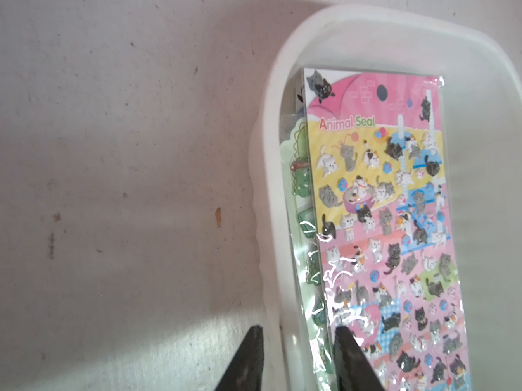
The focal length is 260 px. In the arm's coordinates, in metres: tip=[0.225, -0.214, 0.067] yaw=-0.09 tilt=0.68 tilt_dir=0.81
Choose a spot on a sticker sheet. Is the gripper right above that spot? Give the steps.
Sticker sheet: at (390, 274)
Spot straight below the gripper: (296, 343)
Gap right in the picture ≈ 0.072 m
Gap up in the picture ≈ 0.011 m
Picture right, in the arm's axes = (cos(yaw), sin(yaw)) = (cos(-0.09), sin(-0.09)) = (0.996, -0.090)
Picture up, in the arm's axes = (-sin(yaw), cos(yaw)) = (0.090, 0.996)
Move = gap right × picture right + gap up × picture up = 0.072 × (0.996, -0.090) + 0.011 × (0.090, 0.996) = (0.073, 0.004) m
Target = tip + move = (0.225, -0.214) + (0.073, 0.004) = (0.298, -0.210) m
Distance to move = √(0.073² + 0.004²) = 0.073 m
Lined up (within 0.02 m)? 0.073 ≥ 0.02, so no
